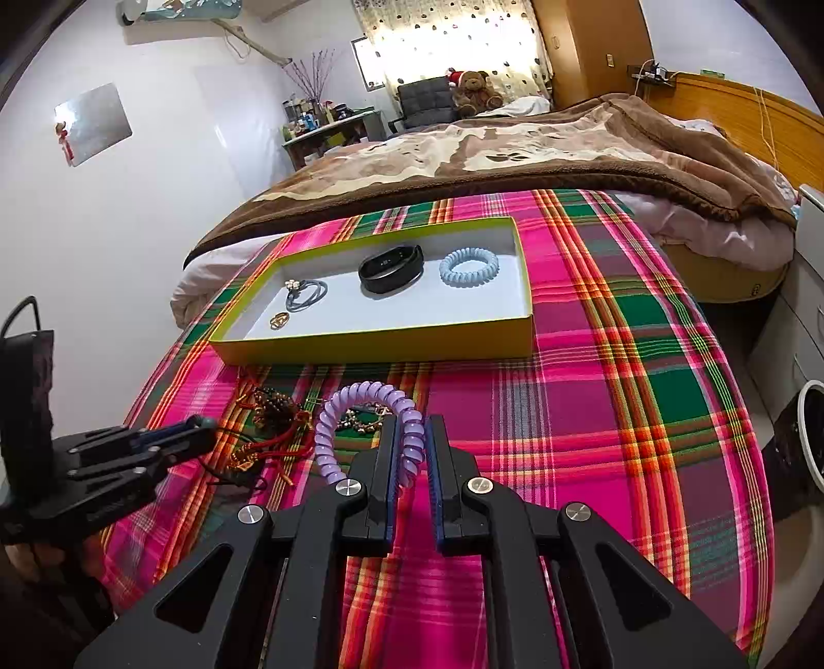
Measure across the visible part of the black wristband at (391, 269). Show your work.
Physical size ~ 6.2 cm
Edge pixels: (361, 282), (423, 257)
Size in pixels = sqrt((423 - 361)**2 + (282 - 257)**2) = 67 px
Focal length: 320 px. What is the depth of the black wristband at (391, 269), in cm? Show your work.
Depth = focal length * physical size / size in pixels = 320 * 6.2 / 67 = 29.6 cm
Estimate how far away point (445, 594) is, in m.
0.11
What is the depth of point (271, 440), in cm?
18.9
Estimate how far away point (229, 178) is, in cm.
157.7
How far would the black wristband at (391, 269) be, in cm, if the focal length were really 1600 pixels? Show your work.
Depth = focal length * physical size / size in pixels = 1600 * 6.2 / 67 = 148.1 cm
